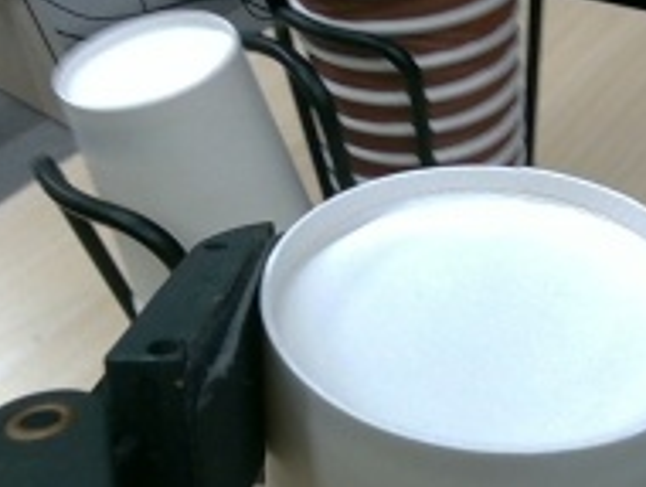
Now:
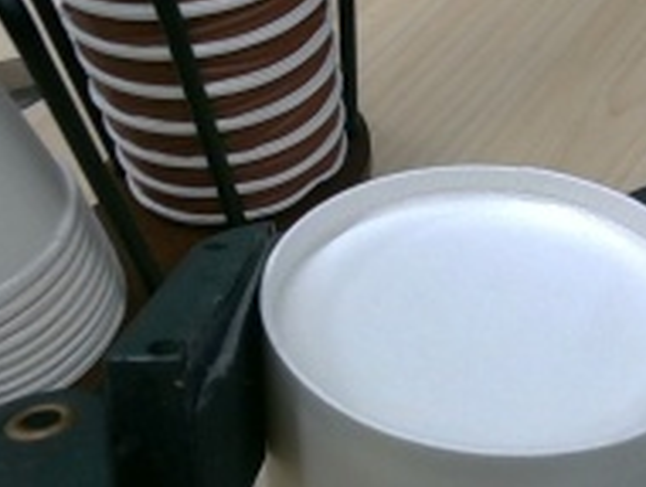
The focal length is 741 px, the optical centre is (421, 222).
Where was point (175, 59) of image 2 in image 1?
[416, 135]
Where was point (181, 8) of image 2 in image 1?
[420, 95]
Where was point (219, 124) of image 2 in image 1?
hidden
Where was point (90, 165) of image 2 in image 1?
hidden
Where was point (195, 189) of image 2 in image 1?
hidden
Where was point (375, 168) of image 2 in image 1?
hidden
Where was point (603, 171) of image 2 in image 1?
out of view
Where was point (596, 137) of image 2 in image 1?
out of view
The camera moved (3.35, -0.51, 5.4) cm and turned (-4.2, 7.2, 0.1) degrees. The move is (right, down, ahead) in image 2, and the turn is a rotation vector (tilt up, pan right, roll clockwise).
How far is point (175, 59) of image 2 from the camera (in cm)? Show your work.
In image 1: (416, 135)
Lens distortion: small
Without the rotation = (416, 135) rotated by (4.2, -7.2, -0.1) degrees = (321, 78)
Disparity in x = 321 - 175 = 146 px
Pixels from centre = 321 - 421 = -100 px
Depth = (focal length · move right - pixels from centre · move ahead) / disparity = (741 · 3.35 - (-100) · 5.4) / 146 = (2482.35 - (-540)) / 146 = 3022.35 / 146 = 20.7 cm
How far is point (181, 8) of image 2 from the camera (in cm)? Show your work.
In image 1: (420, 95)
Lens distortion: small
Without the rotation = (420, 95) rotated by (4.2, -7.2, -0.1) degrees = (325, 37)
Disparity in x = 325 - 181 = 144 px
Pixels from centre = 325 - 421 = -96 px
Depth = (focal length · move right - pixels from centre · move ahead) / disparity = (741 · 3.35 - (-96) · 5.4) / 144 = (2482.35 - (-518.4)) / 144 = 3000.75 / 144 = 20.8 cm
